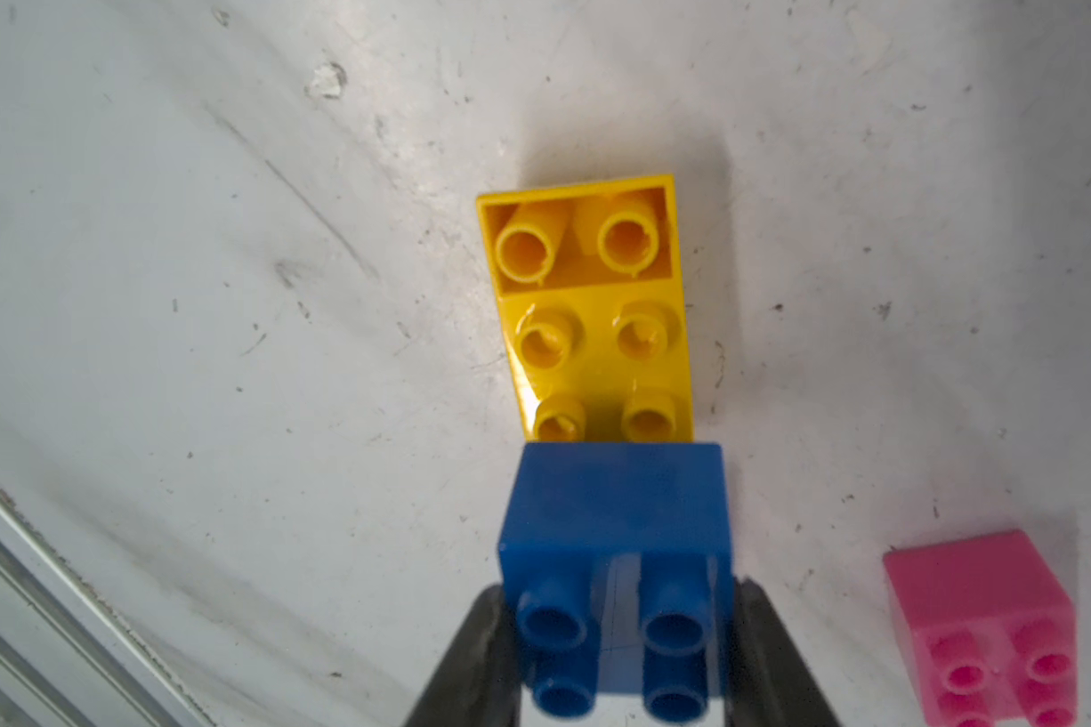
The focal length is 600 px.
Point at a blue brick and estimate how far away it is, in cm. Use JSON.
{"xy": [615, 538], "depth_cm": 8.2}
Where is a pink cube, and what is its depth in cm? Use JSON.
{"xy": [982, 609], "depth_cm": 12.5}
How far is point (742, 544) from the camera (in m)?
0.143
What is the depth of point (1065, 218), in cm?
10.8
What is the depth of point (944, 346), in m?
0.119
